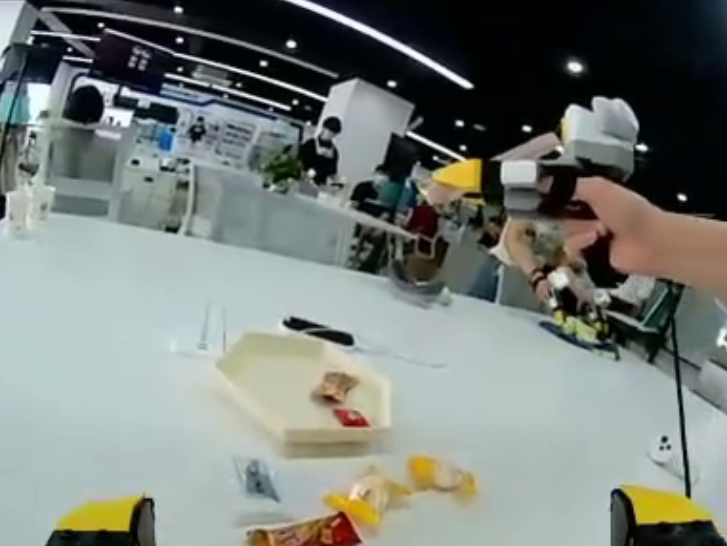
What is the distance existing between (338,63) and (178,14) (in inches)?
97.61

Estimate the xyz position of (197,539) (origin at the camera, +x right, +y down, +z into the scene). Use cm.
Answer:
(-11.8, 18.2, 21.9)

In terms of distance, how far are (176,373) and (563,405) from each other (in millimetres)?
692

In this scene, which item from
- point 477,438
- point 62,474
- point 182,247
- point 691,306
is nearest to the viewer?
point 62,474

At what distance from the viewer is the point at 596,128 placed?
11.93 inches

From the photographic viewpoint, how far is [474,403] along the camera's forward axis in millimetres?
588

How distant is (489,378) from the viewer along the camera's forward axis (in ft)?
2.364

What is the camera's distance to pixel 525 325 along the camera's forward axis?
4.419 feet

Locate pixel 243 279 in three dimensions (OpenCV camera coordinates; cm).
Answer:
(-24.8, 1.1, 80.9)

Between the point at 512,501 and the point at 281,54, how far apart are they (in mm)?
6081

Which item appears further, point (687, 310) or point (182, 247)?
point (687, 310)

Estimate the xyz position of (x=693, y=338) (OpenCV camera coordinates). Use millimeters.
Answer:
(4792, 832, 4364)

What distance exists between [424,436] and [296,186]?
10.082 feet

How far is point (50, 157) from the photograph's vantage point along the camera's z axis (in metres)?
1.451

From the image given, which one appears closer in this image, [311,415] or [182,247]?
[311,415]

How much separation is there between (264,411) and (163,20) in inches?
240.12

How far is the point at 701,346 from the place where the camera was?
4.223 metres

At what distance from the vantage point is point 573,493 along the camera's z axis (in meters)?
0.405

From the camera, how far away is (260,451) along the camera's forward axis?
341 mm

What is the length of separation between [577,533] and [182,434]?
1.392ft

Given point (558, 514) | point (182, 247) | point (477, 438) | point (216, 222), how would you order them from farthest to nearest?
point (216, 222)
point (182, 247)
point (477, 438)
point (558, 514)

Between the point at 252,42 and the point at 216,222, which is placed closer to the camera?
the point at 216,222

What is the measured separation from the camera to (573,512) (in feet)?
1.200
